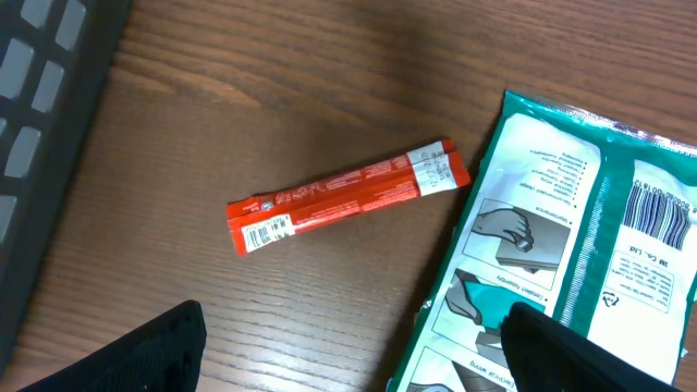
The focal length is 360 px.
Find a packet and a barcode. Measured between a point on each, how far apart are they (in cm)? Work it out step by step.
Packet: pixel (269, 217), depth ≈ 22.5 cm
Barcode: pixel (657, 213), depth ≈ 20.2 cm
Gap across the image ≈ 22.9 cm
Depth gap = 22.5 − 20.2 = 2.3 cm
Total distance = √(gap across the image² + depth gap²) = √(22.9² + 2.3²) = 23.0 cm
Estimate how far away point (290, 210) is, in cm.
22.5
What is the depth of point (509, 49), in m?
0.249
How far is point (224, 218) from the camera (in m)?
0.233
